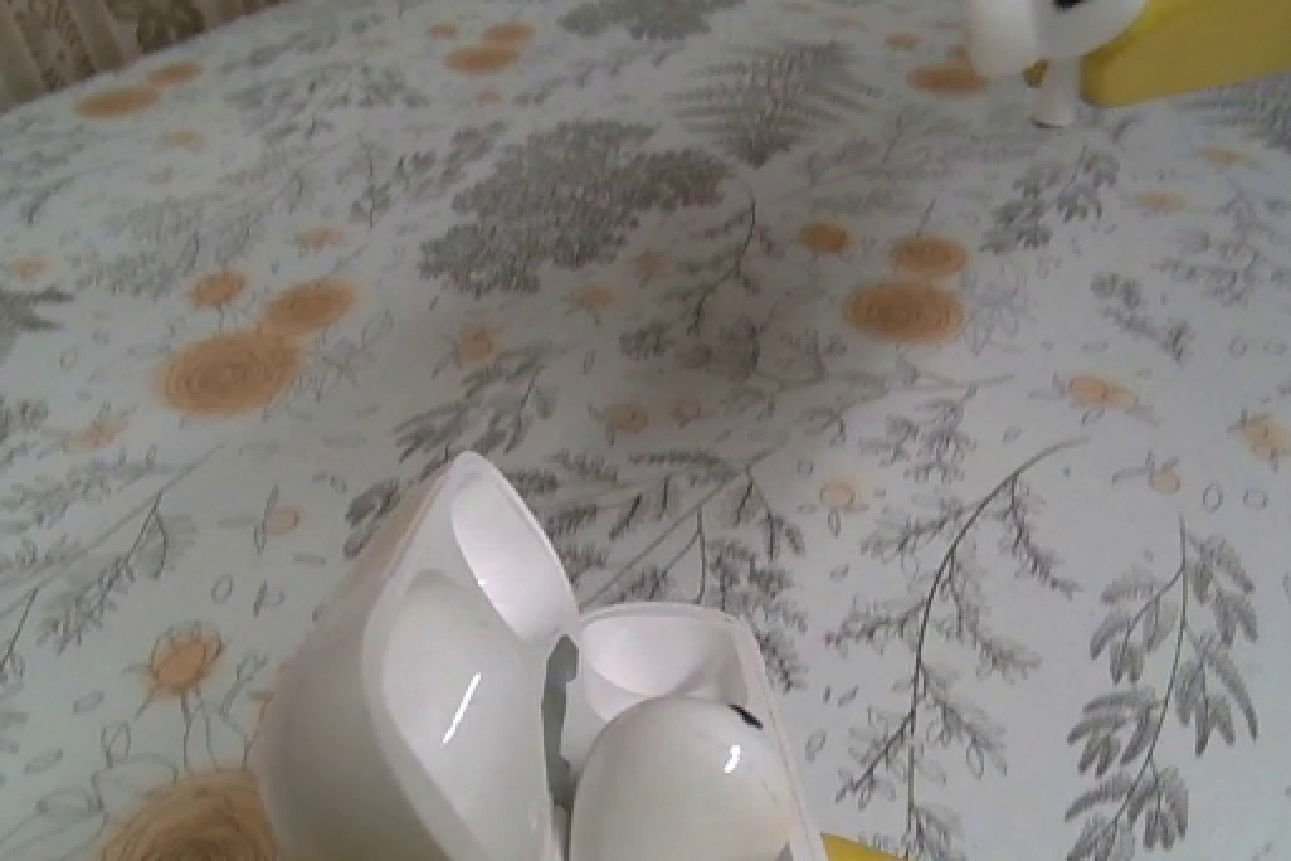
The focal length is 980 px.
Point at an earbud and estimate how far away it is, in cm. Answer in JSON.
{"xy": [680, 806], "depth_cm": 6.3}
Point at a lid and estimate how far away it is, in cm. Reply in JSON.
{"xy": [406, 774], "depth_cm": 5.3}
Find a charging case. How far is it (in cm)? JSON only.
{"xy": [446, 698], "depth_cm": 6.4}
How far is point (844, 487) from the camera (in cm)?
26.5
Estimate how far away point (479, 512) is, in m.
0.09
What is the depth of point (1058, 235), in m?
0.36
